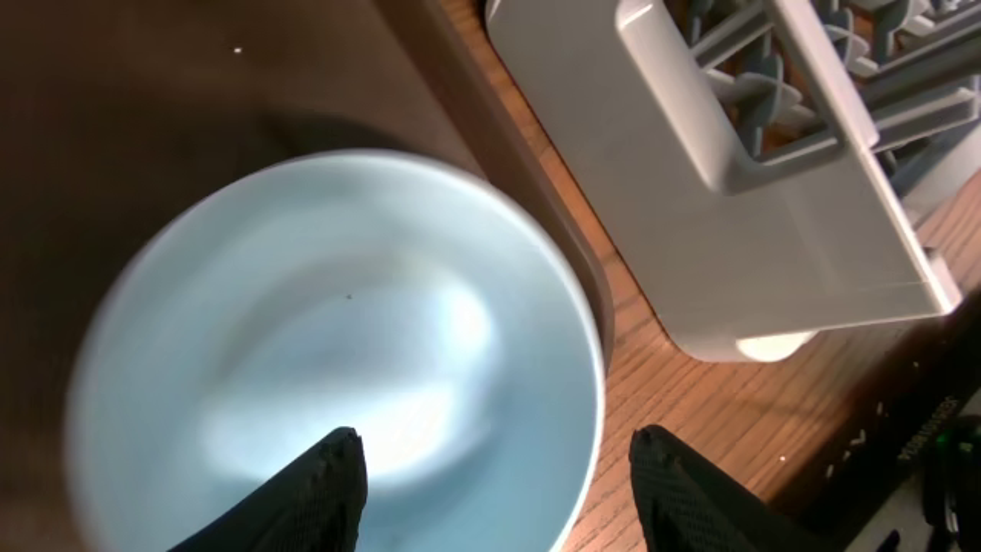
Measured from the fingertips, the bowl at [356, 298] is 9 centimetres away.
